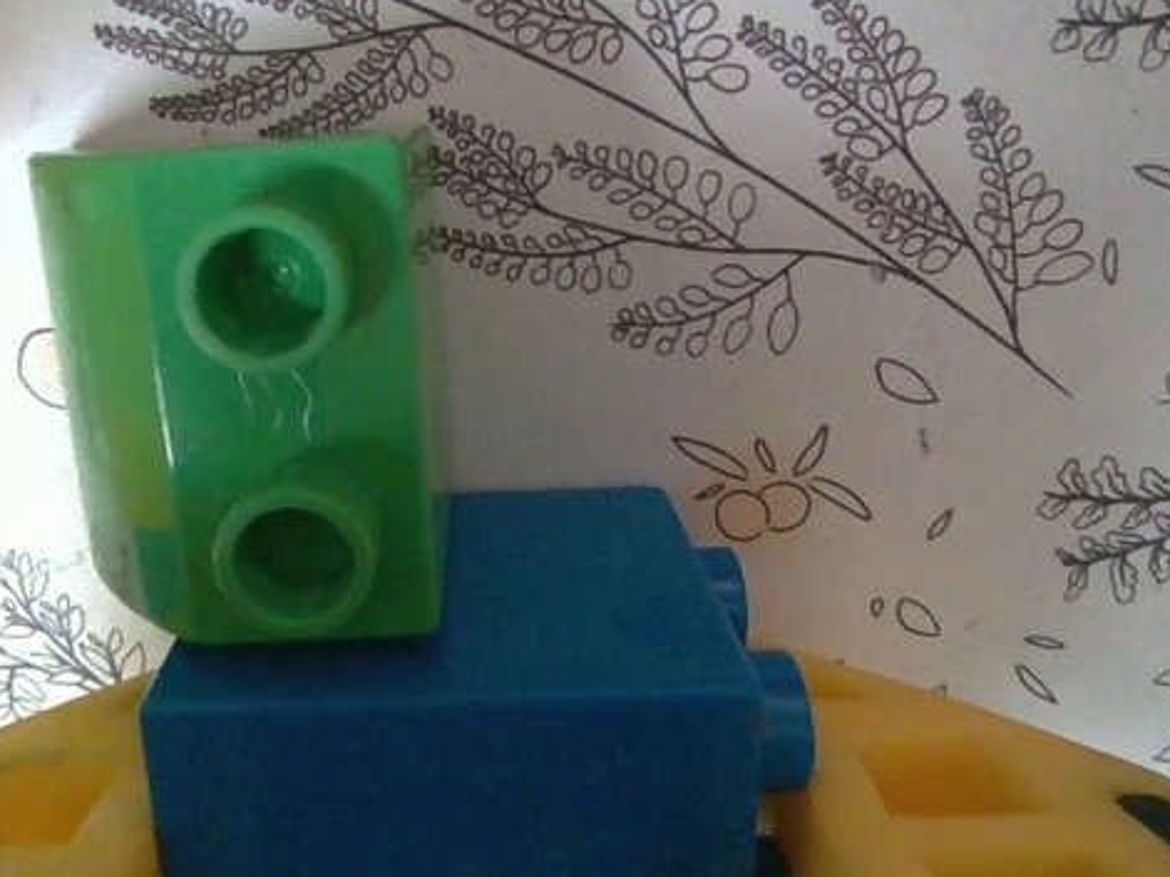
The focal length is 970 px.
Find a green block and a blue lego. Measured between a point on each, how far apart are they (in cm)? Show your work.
Green block: at (244, 301), depth: about 5.6 cm
Blue lego: at (562, 756), depth: about 5.9 cm
Offset in the image plane: about 3.4 cm
Depth offset = 5.9 - 5.6 = 0.3 cm
Straight-line distance = sqrt(offset in the image plane^2 + depth offset^2) = sqrt(3.4^2 + 0.3^2) = 3.4 cm
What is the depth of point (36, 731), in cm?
7.4
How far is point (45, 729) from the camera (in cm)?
7.4
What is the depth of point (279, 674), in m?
0.062
